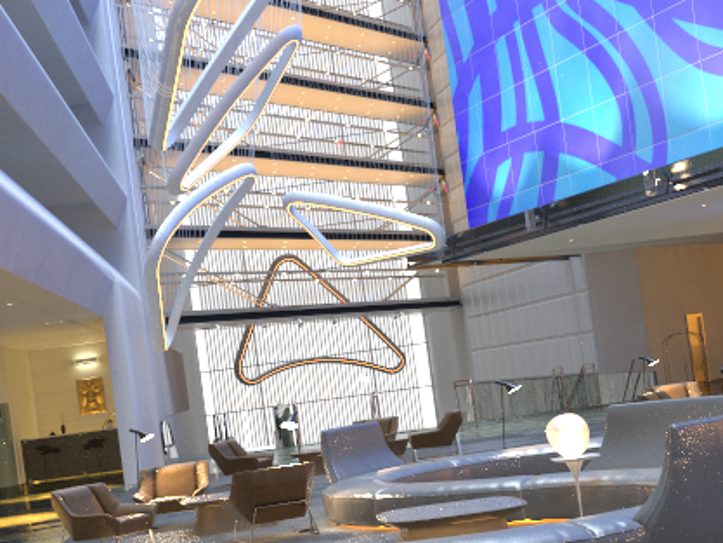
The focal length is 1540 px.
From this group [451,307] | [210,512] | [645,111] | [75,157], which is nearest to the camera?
[210,512]

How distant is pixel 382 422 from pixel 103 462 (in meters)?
12.0

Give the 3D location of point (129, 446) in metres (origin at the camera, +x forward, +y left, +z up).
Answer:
(30.74, 4.70, -3.54)

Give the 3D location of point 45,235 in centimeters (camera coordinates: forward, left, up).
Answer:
(2106, 436, 51)

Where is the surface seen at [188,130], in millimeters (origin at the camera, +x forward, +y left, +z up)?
(45989, 5187, 4179)

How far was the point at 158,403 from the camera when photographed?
39.0 meters

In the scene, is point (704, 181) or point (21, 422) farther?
point (21, 422)

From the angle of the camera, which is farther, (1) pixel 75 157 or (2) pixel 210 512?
(1) pixel 75 157

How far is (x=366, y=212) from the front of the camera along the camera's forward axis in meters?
38.2

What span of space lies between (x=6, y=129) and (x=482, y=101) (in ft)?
52.2

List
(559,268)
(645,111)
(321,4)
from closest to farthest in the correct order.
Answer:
(645,111), (559,268), (321,4)

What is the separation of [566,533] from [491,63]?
30.1 meters

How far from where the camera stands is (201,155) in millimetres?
46897

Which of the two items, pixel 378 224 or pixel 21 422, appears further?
pixel 378 224

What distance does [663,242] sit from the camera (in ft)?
149

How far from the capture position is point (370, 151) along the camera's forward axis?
55.6 metres

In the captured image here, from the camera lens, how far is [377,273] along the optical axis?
54747 mm

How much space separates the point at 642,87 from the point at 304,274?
768 inches

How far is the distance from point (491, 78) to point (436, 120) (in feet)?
69.4

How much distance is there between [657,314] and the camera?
1836 inches

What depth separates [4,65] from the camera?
2037 centimetres

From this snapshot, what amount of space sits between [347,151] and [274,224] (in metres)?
5.96

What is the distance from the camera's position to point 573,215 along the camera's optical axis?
3433 cm
